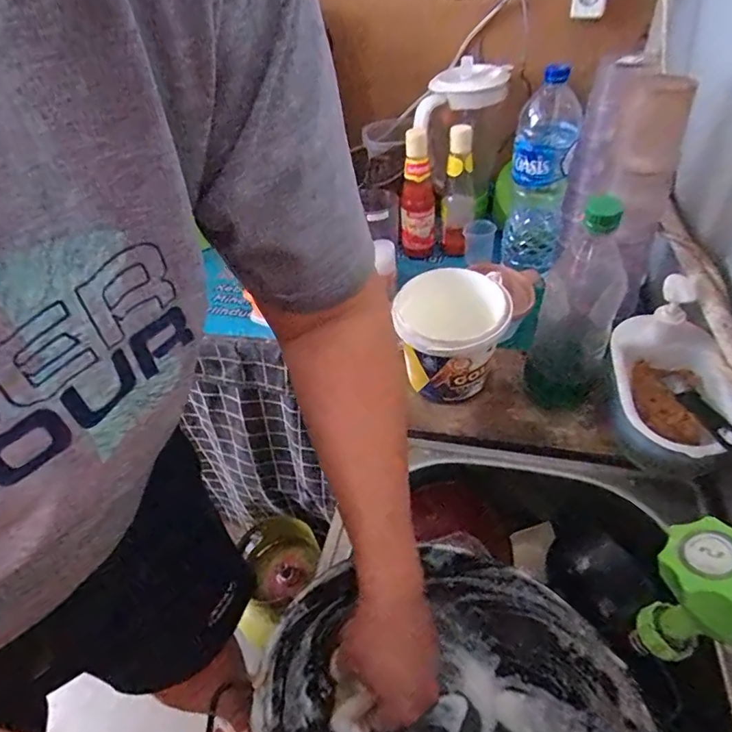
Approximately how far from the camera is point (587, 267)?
463 mm

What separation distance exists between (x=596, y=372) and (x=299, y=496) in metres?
0.64

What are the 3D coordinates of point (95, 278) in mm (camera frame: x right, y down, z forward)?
(-115, -37, 207)

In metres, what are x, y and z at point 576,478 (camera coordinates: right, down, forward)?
(0.243, 0.129, 0.559)

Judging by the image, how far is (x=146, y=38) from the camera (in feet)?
0.59

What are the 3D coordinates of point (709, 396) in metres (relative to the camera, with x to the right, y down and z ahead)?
(0.365, 0.032, 0.514)

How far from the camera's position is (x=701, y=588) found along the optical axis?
0.24m

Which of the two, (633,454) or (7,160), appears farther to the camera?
(633,454)

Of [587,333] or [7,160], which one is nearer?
[7,160]

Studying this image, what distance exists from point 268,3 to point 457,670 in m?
0.55

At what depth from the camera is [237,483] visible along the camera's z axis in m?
0.99

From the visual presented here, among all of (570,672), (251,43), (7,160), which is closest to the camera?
(7,160)

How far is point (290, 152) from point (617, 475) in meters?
0.49

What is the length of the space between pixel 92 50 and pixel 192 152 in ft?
0.18

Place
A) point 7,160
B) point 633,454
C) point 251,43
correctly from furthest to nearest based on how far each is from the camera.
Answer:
point 633,454
point 251,43
point 7,160

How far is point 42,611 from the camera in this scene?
322 millimetres

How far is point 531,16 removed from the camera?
33.59 inches

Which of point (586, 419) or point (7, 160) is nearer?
point (7, 160)

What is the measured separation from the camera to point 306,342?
1.235 feet

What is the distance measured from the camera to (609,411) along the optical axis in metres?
0.54

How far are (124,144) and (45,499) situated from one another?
164 mm

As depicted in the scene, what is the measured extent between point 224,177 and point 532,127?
56.8 centimetres

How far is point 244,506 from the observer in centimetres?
105.4
